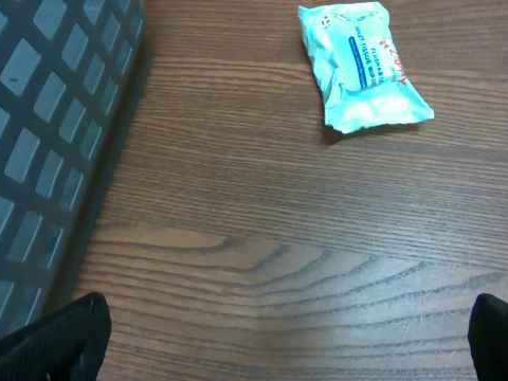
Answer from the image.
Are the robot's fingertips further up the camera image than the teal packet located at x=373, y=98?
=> No.
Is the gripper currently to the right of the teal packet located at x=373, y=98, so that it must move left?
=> no
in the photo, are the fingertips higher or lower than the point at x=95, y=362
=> Higher.
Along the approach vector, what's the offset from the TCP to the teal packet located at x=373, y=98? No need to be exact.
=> 18 cm.
